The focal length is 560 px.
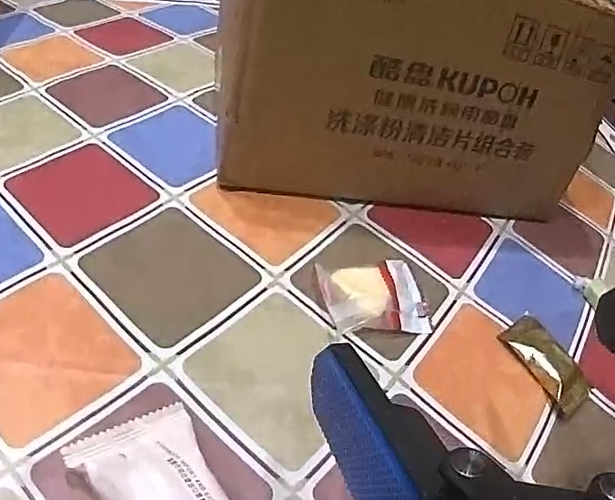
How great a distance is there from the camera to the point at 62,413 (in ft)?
0.640

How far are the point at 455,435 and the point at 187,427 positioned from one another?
11.8cm

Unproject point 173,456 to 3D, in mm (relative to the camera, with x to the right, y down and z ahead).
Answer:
(-41, 70, 176)

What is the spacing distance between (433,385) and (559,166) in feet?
0.552

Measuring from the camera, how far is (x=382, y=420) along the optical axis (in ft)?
0.321

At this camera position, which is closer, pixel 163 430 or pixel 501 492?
pixel 501 492

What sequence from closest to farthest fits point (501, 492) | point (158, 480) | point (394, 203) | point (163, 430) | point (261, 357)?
1. point (501, 492)
2. point (158, 480)
3. point (163, 430)
4. point (261, 357)
5. point (394, 203)

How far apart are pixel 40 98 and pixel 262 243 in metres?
0.194

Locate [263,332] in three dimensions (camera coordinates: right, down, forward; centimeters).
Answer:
(-1.9, 3.7, 25.0)

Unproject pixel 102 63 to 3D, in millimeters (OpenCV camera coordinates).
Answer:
(-153, -144, 392)

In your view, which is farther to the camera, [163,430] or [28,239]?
[28,239]

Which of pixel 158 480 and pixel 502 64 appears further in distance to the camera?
pixel 502 64

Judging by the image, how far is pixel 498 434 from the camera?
23.9 centimetres

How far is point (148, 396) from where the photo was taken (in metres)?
0.212

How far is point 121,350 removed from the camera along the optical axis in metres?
0.223

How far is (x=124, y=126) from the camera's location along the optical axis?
1.111 ft

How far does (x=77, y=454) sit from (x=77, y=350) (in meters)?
0.056

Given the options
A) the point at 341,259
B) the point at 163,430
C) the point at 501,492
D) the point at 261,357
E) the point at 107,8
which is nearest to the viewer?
the point at 501,492

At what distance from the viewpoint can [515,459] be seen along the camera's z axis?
23.2 centimetres

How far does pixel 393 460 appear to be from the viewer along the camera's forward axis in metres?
0.088

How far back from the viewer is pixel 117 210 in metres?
0.282

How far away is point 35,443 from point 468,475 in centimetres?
16.4

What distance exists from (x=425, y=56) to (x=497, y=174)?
9.7 centimetres
